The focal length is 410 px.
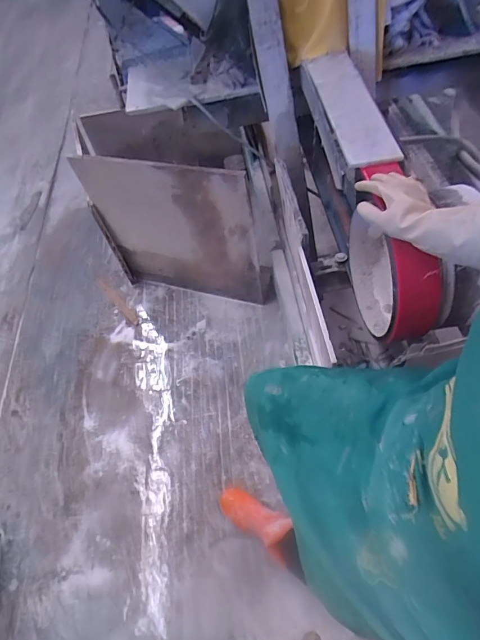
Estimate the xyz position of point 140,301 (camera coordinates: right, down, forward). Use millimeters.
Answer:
(-387, -73, 1576)

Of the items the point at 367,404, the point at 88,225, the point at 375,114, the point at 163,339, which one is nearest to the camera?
the point at 367,404

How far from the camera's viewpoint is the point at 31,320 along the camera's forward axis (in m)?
1.569

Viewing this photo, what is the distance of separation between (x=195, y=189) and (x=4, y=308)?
98.4 cm

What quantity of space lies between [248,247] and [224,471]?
678 millimetres

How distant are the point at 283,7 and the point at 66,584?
1505mm

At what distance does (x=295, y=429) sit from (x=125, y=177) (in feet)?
2.724

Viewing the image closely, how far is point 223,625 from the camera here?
1.022 meters

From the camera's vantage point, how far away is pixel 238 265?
1.312 metres

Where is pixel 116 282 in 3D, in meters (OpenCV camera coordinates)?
(-0.500, -0.154, 1.645)

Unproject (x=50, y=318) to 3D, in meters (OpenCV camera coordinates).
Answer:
(-0.732, -0.008, 1.571)

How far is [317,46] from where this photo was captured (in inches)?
37.32

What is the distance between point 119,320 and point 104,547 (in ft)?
2.442

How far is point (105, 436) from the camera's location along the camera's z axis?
1299 mm

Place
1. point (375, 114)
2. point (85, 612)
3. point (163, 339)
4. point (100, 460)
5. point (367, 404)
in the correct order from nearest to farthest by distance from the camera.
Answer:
point (367, 404), point (375, 114), point (85, 612), point (100, 460), point (163, 339)

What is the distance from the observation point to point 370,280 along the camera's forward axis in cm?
91.3

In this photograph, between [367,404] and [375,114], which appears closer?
[367,404]

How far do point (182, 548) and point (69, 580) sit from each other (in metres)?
0.306

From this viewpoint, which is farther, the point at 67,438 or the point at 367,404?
the point at 67,438

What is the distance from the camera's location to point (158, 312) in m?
1.547

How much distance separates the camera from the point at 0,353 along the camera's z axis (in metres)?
1.480

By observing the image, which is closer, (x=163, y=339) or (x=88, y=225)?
(x=163, y=339)

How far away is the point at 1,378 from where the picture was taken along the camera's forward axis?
143.7 cm
